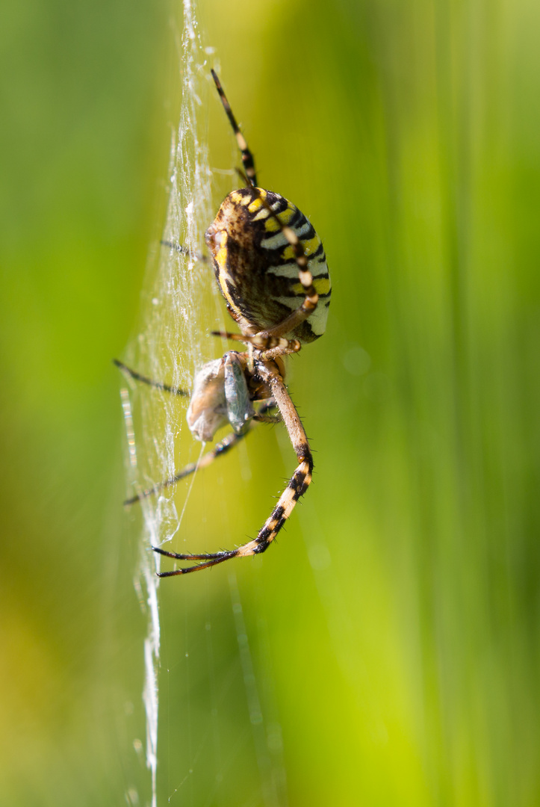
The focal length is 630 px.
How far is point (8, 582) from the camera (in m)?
0.050
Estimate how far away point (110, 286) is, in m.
0.053
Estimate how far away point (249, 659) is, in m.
0.047
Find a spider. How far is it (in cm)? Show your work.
Location: (268, 329)
Edge pixels: (216, 74), (228, 558)
Size in pixels = sqrt((228 - 216)^2 + (558 - 74)^2) = 484 px
Physical size ≈ 3.7 cm
Depth = focal length * physical size / size in pixels = 630 * 3.7 / 484 = 4.8 cm
